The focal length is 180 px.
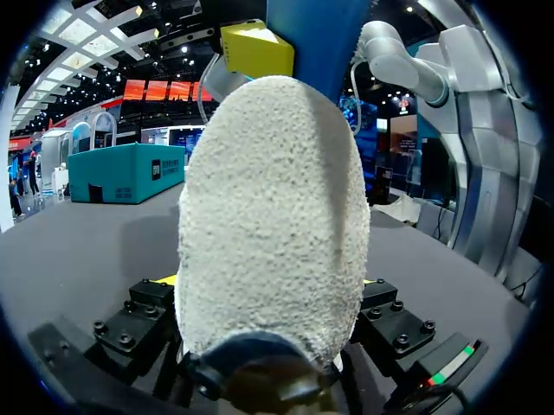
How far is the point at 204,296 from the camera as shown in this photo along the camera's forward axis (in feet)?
0.15

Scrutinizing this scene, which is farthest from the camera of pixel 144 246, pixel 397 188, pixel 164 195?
pixel 397 188

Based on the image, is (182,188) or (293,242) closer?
(293,242)

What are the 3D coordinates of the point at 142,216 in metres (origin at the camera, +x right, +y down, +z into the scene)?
(-0.241, 0.018, 0.282)

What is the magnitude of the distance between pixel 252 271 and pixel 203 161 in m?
0.03

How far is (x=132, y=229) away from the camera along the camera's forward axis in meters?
0.23

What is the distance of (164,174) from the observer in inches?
18.94

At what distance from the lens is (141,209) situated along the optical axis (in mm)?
314

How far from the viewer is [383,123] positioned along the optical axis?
4.29 metres

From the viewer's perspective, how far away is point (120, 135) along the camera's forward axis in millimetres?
4096

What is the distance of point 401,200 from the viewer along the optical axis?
1.75 meters

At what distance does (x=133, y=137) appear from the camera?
4303 mm

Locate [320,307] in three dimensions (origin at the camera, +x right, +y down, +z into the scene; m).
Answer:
(0.014, 0.028, 0.044)

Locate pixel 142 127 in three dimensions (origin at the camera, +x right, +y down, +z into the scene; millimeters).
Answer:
(-4034, -2497, 4308)

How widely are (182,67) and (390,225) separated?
6577mm

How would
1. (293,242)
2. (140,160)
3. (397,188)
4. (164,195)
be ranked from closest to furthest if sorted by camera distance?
(293,242) < (140,160) < (164,195) < (397,188)

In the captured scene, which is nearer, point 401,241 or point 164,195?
point 401,241

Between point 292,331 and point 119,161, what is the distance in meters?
0.47

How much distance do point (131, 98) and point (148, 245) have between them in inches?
263.95

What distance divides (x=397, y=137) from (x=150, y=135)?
7235 millimetres

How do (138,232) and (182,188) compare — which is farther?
(182,188)

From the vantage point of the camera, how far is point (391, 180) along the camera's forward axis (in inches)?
166.32

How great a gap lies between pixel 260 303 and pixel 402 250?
26.9cm
